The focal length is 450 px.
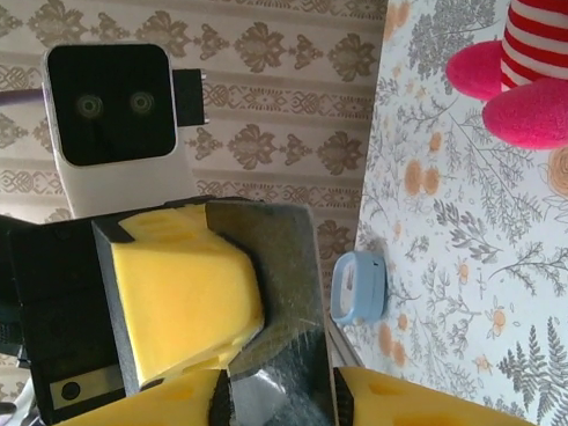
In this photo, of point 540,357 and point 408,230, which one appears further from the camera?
point 408,230

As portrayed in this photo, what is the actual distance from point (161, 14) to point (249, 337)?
1.989 ft

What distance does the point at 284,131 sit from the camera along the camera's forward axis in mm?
675

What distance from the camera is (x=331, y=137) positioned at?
2.264 feet

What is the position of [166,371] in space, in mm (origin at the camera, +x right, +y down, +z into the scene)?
(-27, 36, 102)

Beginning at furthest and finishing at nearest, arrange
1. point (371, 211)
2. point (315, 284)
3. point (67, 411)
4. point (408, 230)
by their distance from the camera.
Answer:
point (371, 211) > point (408, 230) > point (67, 411) > point (315, 284)

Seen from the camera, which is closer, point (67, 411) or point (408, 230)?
point (67, 411)

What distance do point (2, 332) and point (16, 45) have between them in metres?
0.500

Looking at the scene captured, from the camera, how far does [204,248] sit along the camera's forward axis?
10.1 cm

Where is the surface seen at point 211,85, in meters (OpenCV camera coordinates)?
(-0.103, -0.181, 0.639)

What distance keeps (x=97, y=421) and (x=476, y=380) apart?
38.1cm

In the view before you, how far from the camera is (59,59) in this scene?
0.491ft

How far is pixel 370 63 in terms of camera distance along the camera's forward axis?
2.200ft

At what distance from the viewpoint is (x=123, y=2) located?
590 millimetres

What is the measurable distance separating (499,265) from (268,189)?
1.300ft

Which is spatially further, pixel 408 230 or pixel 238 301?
pixel 408 230

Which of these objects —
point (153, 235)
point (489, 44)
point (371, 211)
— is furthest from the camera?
point (371, 211)

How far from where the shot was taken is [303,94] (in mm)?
666

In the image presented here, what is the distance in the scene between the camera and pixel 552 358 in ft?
0.985

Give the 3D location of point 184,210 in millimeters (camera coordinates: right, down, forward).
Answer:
(-31, -1, 142)

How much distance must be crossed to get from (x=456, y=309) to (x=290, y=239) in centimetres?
37.5

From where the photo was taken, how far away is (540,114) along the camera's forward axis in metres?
0.227

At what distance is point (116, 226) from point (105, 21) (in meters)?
0.565
